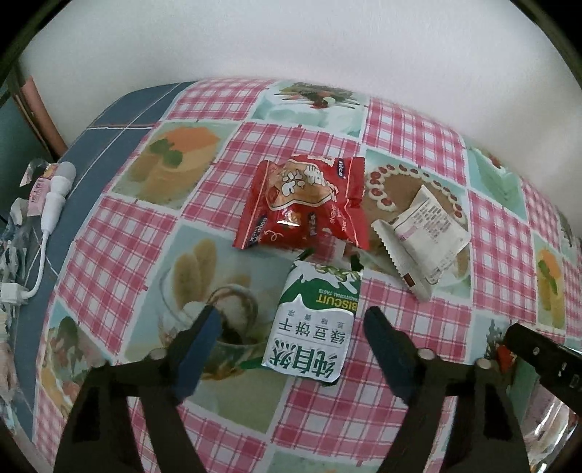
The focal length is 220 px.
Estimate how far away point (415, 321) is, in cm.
12.8
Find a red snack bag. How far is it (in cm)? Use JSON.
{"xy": [302, 204], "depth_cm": 13.0}
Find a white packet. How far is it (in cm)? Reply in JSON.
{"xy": [426, 233], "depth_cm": 13.4}
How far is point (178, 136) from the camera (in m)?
0.21
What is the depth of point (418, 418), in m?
0.04
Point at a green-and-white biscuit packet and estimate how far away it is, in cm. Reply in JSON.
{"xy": [313, 328], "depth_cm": 10.6}
